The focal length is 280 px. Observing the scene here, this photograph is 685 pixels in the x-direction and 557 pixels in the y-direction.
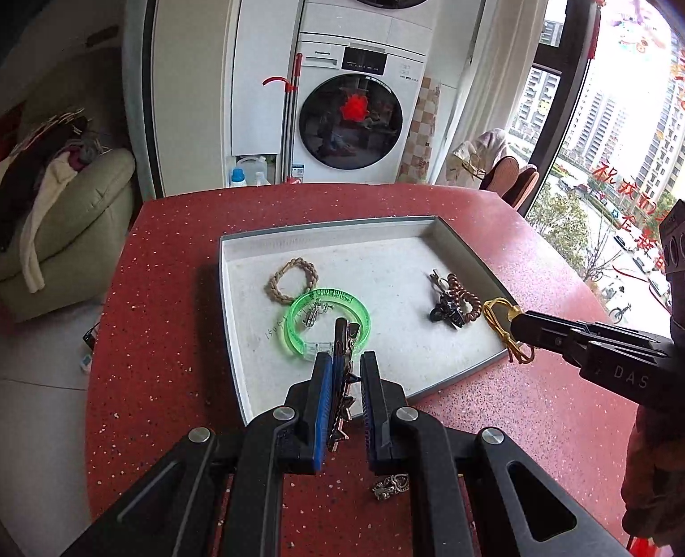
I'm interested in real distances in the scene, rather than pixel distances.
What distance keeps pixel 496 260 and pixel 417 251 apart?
0.143 m

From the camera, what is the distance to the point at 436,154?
1.461 m

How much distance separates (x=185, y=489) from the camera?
4.2 cm

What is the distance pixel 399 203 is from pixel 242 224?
0.852 feet

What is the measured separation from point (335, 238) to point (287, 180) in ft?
3.083

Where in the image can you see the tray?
(236, 341)

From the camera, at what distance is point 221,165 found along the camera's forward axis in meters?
0.883

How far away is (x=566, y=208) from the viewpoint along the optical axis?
11.271 ft

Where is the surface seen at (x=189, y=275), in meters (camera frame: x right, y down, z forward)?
(-0.172, -0.005, 0.276)

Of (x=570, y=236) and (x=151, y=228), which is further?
(x=570, y=236)

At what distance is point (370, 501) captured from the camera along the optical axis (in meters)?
0.149

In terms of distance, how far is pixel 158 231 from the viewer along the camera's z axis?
0.322 m

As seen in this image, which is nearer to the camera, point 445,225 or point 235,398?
point 235,398

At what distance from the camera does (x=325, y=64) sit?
908 mm

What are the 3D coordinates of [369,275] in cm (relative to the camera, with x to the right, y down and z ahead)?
(3.0, -0.4, 30.9)

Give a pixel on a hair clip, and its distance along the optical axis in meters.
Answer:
(343, 341), 0.130 meters

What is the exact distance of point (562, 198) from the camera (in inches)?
136.36

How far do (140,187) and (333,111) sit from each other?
2.900 feet

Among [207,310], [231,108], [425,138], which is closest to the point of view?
[207,310]
